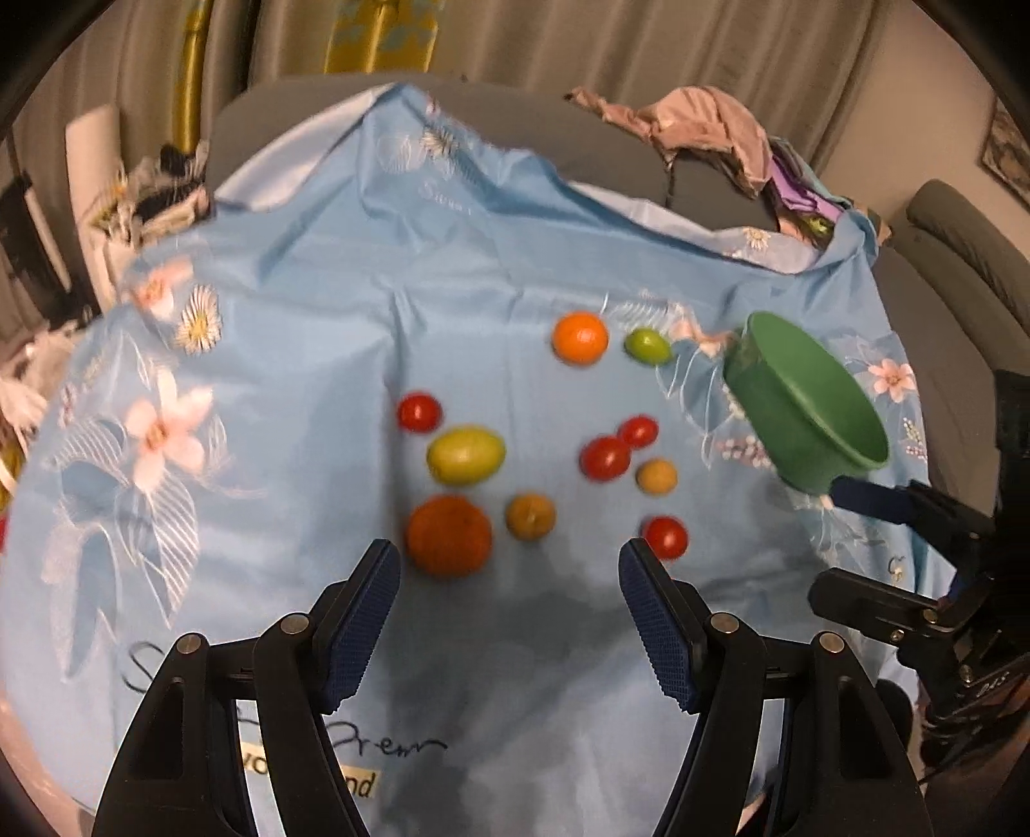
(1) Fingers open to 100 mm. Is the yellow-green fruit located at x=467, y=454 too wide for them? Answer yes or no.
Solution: No.
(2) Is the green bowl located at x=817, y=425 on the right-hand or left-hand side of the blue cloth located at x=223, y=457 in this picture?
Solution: right
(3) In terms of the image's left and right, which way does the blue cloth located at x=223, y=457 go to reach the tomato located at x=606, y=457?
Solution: right
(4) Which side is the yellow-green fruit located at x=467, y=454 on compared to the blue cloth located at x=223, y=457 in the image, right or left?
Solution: right
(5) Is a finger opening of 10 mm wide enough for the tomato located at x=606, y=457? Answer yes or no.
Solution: No.
